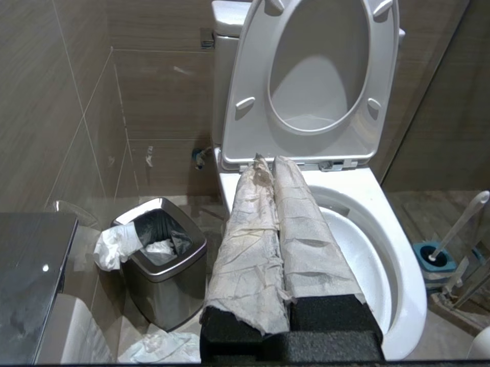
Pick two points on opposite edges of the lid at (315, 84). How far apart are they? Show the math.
Physical size ≈ 36.2 cm
Edges: (231, 84), (391, 84)
Apparent size = 391 − 231 = 160 px
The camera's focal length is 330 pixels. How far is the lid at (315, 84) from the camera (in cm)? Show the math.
Distance = focal length × physical size / apparent size = 330 × 36.2 / 160 = 74.7 cm
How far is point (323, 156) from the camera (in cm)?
82.5
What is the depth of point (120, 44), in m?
0.909
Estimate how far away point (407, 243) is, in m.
0.700
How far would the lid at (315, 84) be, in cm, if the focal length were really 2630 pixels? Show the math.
Distance = focal length × physical size / apparent size = 2630 × 36.2 / 160 = 595.0 cm
